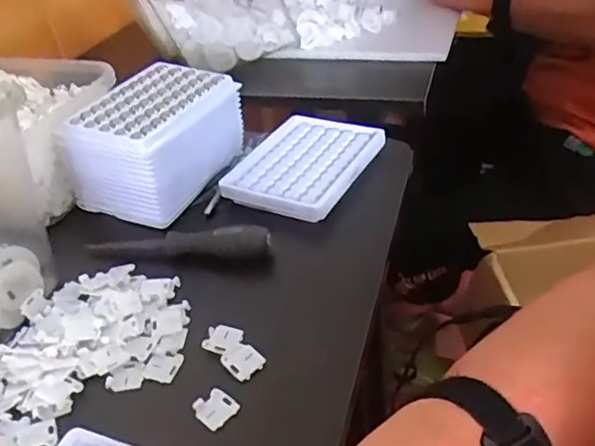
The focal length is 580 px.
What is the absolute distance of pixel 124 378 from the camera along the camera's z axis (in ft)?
1.16

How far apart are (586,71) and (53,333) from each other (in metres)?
0.72

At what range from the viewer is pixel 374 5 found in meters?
0.77

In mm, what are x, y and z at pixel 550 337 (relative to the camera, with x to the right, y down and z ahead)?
(129, 58, 292)

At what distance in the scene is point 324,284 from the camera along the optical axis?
0.45 meters

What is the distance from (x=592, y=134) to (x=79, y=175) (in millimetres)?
639

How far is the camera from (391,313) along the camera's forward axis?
1.27m

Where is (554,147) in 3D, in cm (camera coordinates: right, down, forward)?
(35.0, -10.2, 77.6)

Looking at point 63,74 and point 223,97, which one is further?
point 63,74

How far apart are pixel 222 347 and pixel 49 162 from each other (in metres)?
0.23

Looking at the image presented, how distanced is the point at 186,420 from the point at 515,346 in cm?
18.1

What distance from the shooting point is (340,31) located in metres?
0.71

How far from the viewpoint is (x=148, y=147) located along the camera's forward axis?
0.43 metres

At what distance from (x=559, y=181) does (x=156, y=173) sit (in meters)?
0.60

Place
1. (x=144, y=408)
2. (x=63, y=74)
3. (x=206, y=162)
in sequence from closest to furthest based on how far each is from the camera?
(x=144, y=408)
(x=206, y=162)
(x=63, y=74)

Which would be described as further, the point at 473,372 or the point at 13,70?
the point at 13,70

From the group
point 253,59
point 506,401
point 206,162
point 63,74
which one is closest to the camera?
point 506,401

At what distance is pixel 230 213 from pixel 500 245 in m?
0.36

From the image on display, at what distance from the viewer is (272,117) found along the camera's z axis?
26.72 inches

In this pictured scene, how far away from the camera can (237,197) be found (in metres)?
0.48

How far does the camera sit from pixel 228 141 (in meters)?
0.53

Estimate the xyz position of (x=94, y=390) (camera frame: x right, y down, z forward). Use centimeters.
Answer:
(-12.0, 9.9, 34.7)

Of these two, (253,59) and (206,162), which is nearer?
(206,162)
